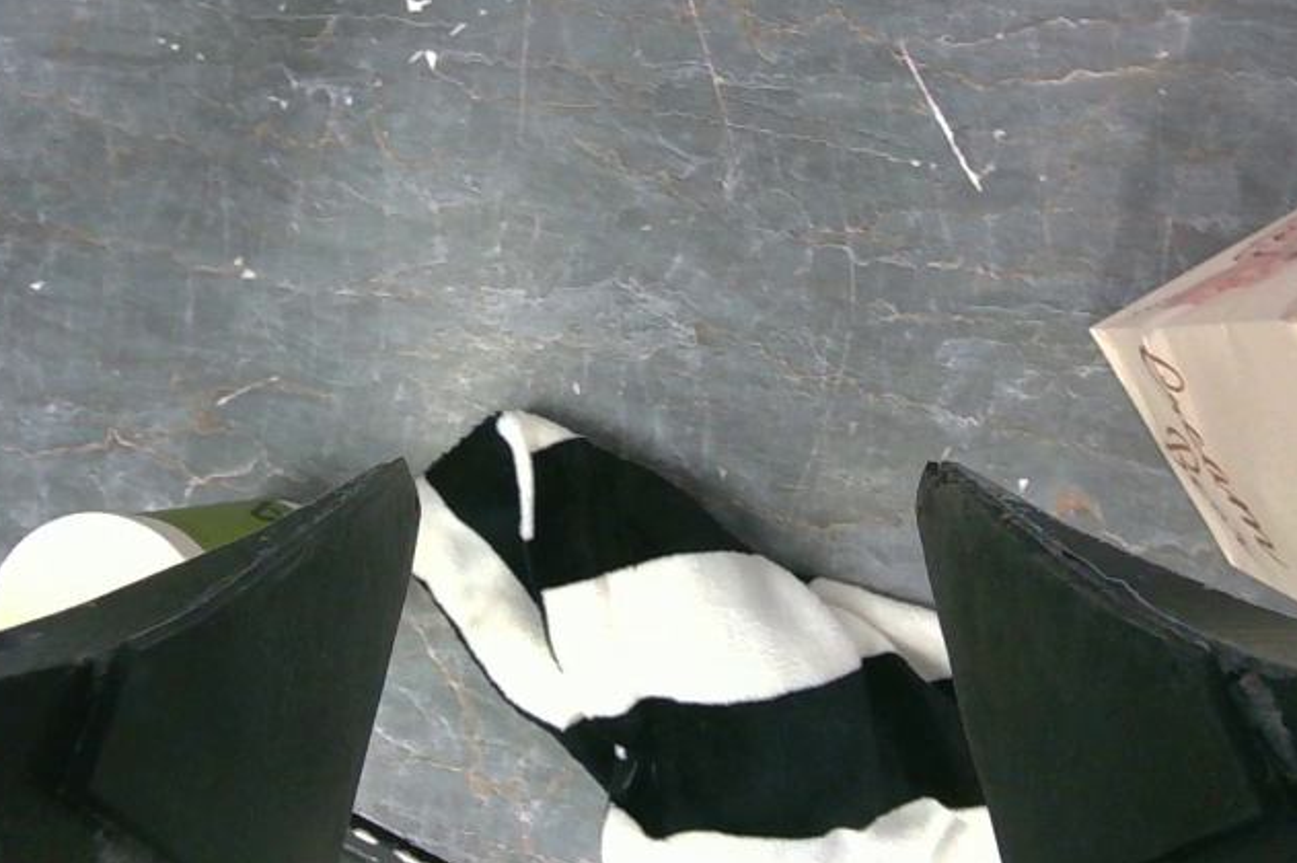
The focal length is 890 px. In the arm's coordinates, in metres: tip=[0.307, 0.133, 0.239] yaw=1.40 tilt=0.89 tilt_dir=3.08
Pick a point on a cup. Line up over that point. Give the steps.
Cup: at (93, 551)
Going straight down, the gripper lands at: (739, 417)
Gap right in the picture ≈ -0.212 m
Gap up in the picture ≈ -0.043 m
Picture right, in the arm's axes = (cos(yaw), sin(yaw)) = (cos(1.40), sin(1.40)) = (0.170, 0.985)
Picture up, in the arm's axes = (-sin(yaw), cos(yaw)) = (-0.985, 0.170)
Move = gap right * picture right + gap up * picture up = -0.212 * (0.170, 0.985) + (-0.043) * (-0.985, 0.170) = (0.006, -0.216) m
Target = tip + move = (0.307, 0.133) + (0.006, -0.216) = (0.313, -0.083) m
Length of the move = sqrt(0.006^2 + (-0.216)^2) = 0.216 m
Lined up before moving (within 0.02 m)? 0.216 >= 0.02, so no
